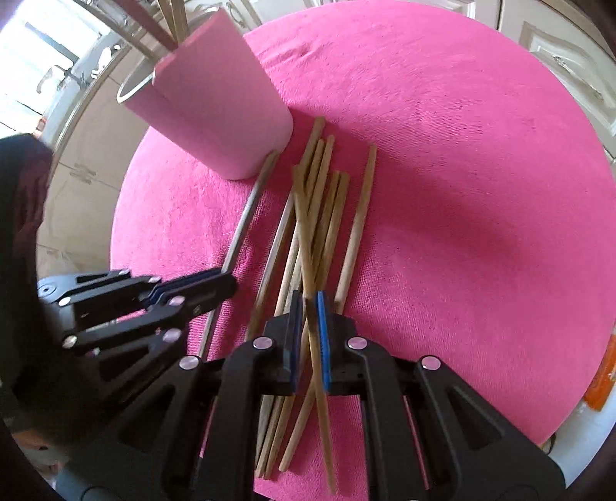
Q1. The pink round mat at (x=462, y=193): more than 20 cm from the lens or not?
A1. No

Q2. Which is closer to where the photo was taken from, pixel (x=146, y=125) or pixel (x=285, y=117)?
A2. Pixel (x=285, y=117)

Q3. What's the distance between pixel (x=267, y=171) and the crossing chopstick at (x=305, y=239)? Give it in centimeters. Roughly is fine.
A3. 6 cm

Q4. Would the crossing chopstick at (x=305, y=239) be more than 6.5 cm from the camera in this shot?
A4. Yes

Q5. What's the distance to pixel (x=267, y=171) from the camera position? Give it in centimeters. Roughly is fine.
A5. 16 cm

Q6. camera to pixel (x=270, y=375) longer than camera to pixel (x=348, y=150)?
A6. No

